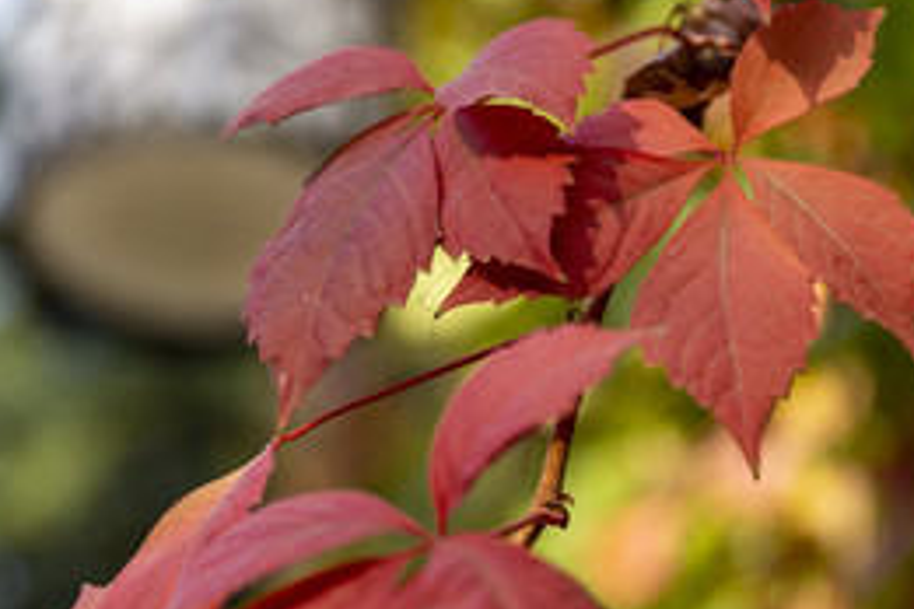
The photo places the red leaf at <344, 253> at a depth of 55.6 centimeters.
Taking depth into account, the autumn leaf at <747, 225> and the red leaf at <344, 253> are 8.8 centimeters apart.
Along the camera's viewing axis, the red stem at <386, 393> is 57.4 centimeters out.
In this image, the depth of the autumn leaf at <747, 225> is roughly 56.6 centimeters.
The scene depth at the spot at pixel <457, 148> is 56.7 centimeters.
